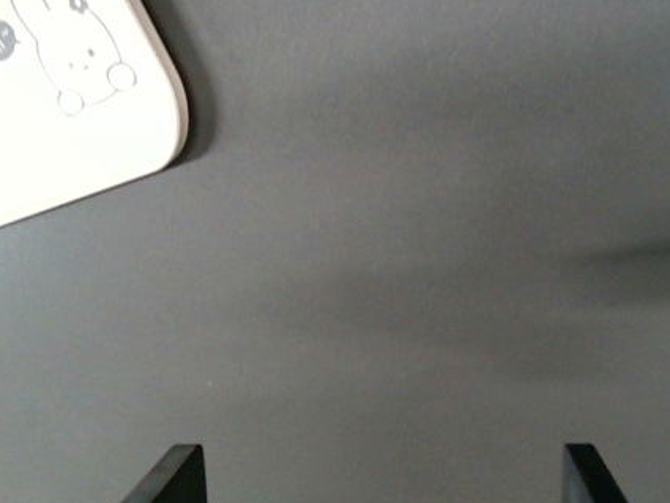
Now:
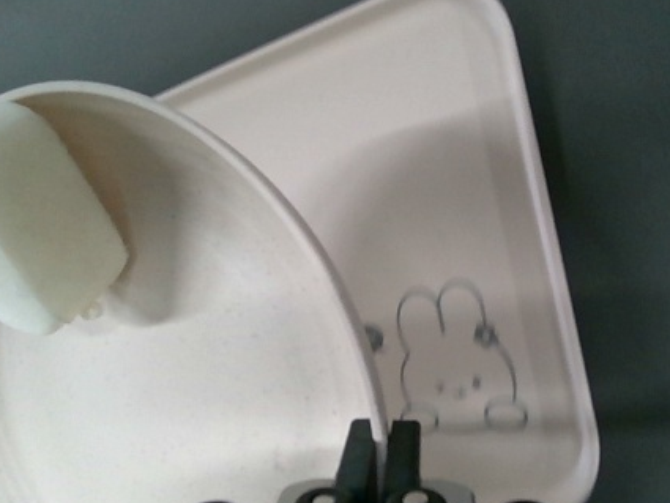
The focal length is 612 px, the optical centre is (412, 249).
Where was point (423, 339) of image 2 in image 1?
[39, 20]
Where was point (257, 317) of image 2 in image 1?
out of view
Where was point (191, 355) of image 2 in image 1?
out of view
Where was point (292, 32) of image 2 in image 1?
out of view
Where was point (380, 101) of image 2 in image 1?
out of view
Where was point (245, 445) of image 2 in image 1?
out of view
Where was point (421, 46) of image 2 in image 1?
out of view
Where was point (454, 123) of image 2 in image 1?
out of view
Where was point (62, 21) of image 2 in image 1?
out of view
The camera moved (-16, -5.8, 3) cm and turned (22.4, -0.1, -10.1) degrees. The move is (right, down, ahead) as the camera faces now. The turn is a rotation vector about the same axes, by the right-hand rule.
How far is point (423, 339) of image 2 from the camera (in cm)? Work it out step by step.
Match in image 1: (39, 20)
Lens distortion: small
Corrected for the turn = (39, 20) rotated by (-22.4, 0.1, 10.1) degrees = (92, 212)
Disparity in x = 92 − 423 = -331 px
Pixels from centre = 92 − 412 = -320 px
Depth = (focal length × move right − pixels from centre × move ahead) ÷ disparity = (612 × (-16) − (-320) × 3) ÷ (-331) = (-9792 − (-960)) ÷ (-331) = -8832 ÷ (-331) = 26.7 cm
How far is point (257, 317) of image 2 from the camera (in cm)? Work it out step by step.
Match in image 1: out of view, so can't triangulate
Estimated depth ≈ 18.8 cm
